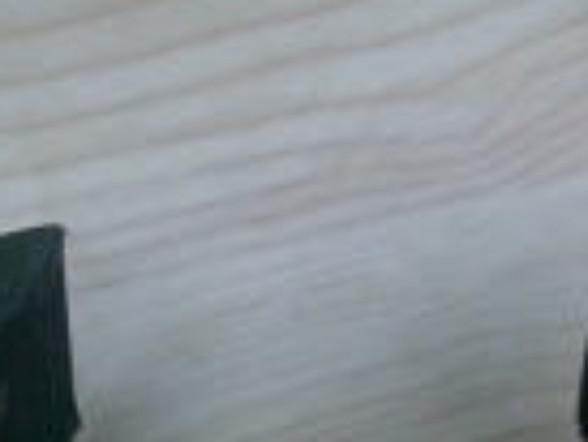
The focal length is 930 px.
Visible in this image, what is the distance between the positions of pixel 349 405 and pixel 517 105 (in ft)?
0.172

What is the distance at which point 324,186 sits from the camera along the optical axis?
129mm

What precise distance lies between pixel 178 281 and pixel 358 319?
0.024m

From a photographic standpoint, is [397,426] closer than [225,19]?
Yes

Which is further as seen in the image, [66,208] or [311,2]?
[311,2]

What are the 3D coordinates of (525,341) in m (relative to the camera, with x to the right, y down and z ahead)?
(0.030, 0.016, 0.119)

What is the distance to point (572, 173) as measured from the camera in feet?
0.435

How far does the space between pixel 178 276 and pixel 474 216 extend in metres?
0.041

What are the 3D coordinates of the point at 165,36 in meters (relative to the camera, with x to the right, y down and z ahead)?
(-0.019, -0.027, 0.140)

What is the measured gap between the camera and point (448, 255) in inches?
4.92

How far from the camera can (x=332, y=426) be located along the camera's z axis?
112mm

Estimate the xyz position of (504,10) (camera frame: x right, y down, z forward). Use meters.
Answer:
(0.032, -0.032, 0.147)

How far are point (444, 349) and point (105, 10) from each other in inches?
2.78

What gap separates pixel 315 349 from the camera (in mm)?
117

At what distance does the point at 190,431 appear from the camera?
11.0 centimetres

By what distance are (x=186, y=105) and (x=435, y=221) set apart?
3.9cm

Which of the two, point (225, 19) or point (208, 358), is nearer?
point (208, 358)

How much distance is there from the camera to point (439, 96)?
138 millimetres

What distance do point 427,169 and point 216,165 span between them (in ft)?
0.095

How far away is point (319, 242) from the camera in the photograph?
0.408 feet

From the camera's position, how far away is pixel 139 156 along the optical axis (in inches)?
5.08
